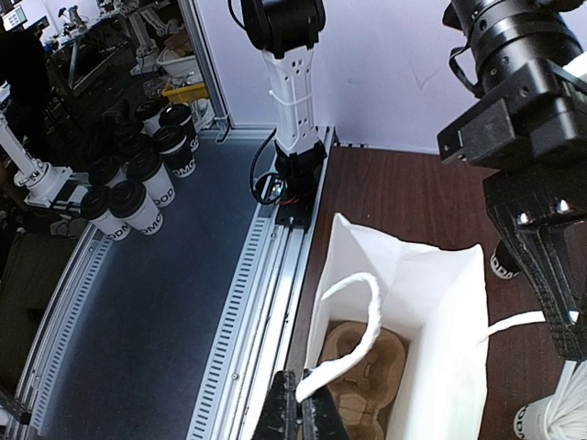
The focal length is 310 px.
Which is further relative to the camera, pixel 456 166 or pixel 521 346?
pixel 456 166

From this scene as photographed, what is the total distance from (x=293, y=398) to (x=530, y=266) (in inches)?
4.11

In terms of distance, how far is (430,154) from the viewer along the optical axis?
0.693 meters

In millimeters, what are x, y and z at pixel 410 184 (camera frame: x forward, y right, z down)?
(645, 244, -72)

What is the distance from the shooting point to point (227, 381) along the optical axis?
0.447 meters

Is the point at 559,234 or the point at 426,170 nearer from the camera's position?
the point at 559,234

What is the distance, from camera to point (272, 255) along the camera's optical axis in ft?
1.898

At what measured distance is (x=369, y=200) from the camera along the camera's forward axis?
2.073 ft

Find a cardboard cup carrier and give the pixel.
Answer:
(367, 368)

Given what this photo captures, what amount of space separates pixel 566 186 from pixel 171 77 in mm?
1048

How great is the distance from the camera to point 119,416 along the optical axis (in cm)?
41.1

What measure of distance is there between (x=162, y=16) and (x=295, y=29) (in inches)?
39.26

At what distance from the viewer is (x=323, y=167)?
701 millimetres

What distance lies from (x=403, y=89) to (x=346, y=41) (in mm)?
170

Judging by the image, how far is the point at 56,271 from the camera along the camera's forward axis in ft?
2.084

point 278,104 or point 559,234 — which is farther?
point 278,104

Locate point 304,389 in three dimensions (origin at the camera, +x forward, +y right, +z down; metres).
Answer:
(0.077, 0.002, 0.047)

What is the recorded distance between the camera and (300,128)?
482 millimetres
